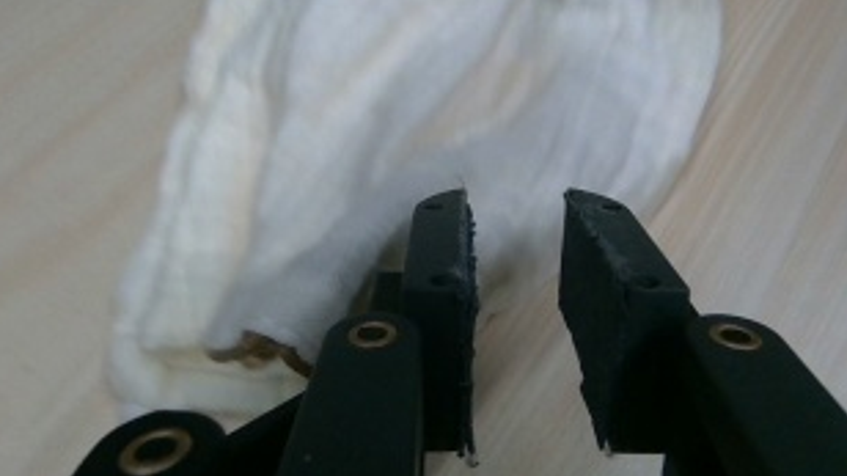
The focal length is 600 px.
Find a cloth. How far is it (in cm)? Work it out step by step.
Location: (433, 50)
Opposite edges: (169, 145), (691, 145)
Apparent span = 691 − 169 = 522 px
Actual span ≈ 15.7 cm
Distance from the camera = focal length × actual span ÷ apparent span = 600 × 15.7 ÷ 522 = 18.0 cm
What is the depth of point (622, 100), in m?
0.180
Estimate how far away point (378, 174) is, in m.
0.172
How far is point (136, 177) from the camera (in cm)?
17.6
